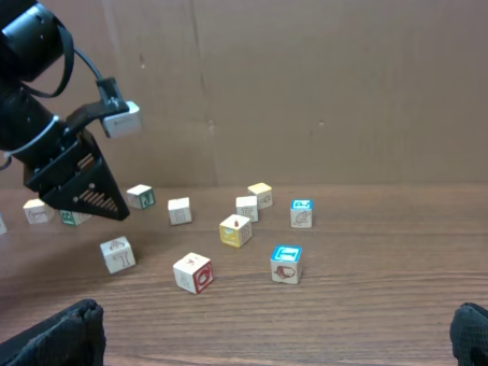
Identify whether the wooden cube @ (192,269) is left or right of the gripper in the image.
left
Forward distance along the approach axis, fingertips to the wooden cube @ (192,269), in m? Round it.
0.24 meters
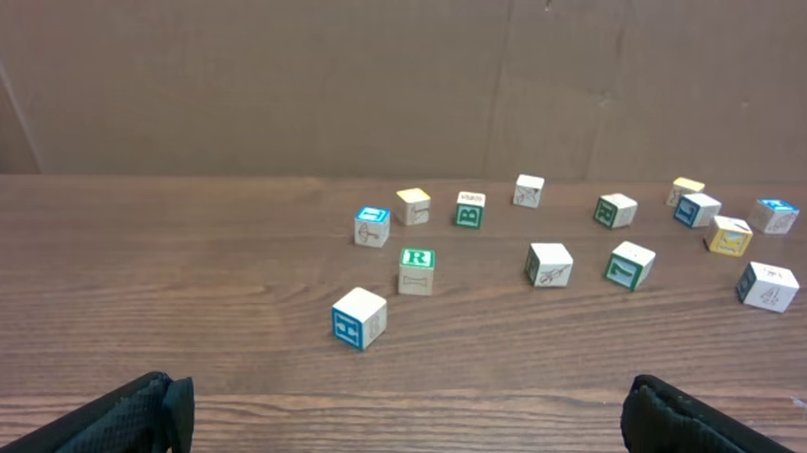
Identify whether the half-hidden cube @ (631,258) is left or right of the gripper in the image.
right
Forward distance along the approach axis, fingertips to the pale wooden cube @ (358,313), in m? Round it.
0.20 meters
